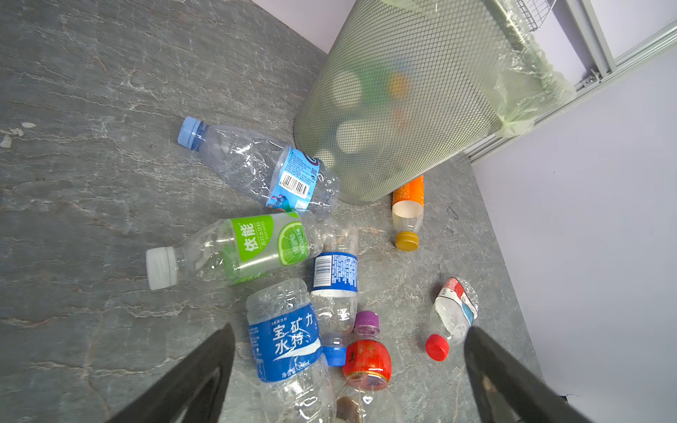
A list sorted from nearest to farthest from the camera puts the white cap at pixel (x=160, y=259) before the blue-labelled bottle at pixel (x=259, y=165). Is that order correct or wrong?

Correct.

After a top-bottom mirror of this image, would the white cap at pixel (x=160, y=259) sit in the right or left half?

Left.

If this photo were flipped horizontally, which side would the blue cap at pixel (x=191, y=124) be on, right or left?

Right.

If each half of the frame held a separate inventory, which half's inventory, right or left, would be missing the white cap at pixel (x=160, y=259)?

Right.

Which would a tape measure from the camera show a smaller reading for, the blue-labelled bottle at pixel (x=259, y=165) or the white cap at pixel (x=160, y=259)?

The white cap.

